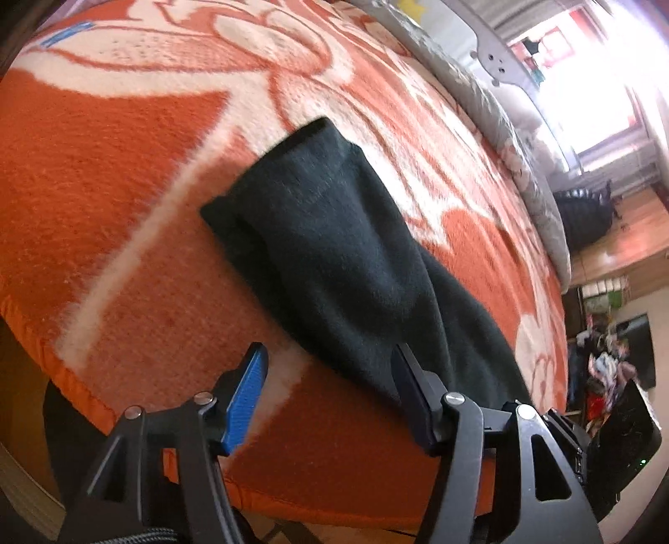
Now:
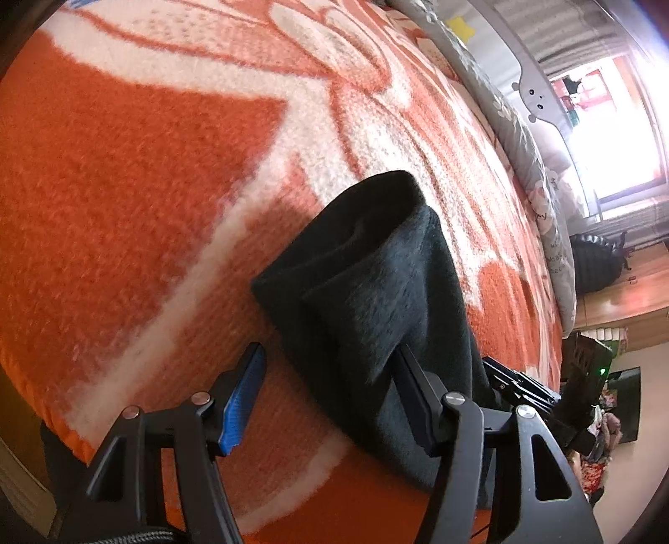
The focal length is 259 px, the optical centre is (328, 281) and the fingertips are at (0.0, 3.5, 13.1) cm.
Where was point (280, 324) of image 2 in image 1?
[222, 235]
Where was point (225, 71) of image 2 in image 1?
[177, 77]
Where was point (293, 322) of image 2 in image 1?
[231, 230]
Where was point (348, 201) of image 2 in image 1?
[277, 148]
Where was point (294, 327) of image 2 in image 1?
[232, 234]
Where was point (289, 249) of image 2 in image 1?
[231, 188]
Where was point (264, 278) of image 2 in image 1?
[209, 204]
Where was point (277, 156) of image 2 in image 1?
[221, 129]
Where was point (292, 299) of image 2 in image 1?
[229, 215]
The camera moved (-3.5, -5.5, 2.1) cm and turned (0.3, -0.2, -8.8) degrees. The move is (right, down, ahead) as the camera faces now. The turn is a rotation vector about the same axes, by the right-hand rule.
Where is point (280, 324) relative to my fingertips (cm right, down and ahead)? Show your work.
Match in image 1: (222, 235)
Lens distortion: small
Without the rotation = (222, 235) rotated by (-0.3, 0.2, 8.8) degrees = (231, 221)
Parallax in y = 221 - 324 = -103 px
Pixels from centre = 221 - 281 = -60 px
Depth = (focal length × move down - pixels from centre × move ahead) / parallax = (259 × (-5.5) - (-60) × 2.1) / (-103) = (-1424.5 - (-126)) / (-103) = -1298.5 / (-103) = 12.6 cm
Right of the camera = (x - centre x) × depth / focal length = (280 - 328) × 12.6 / 259 = -2.3 cm
Down from the camera = (y - centre y) × depth / focal length = (324 - 281) × 12.6 / 259 = 2.1 cm
Offset = (right, down, depth) - fingertips = (-2.3, 2.1, 12.6) - (0.0, 3.5, 13.1) = (-2.3, -1.4, -0.5) cm
Would the fingertips close on that exact spot? maybe
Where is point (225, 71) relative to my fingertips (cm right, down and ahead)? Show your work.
Match in image 1: (177, 77)
Lens distortion: too large to triangulate
Depth by eye ≈ 14.8 cm
Right of the camera ≈ -8.5 cm
Down from the camera ≈ -17.4 cm
Offset = (right, down, depth) - fingertips = (-8.5, -17.4, 14.8) - (0.0, 3.5, 13.1) = (-8.5, -20.9, 1.7) cm
Would the fingertips close on that exact spot? no
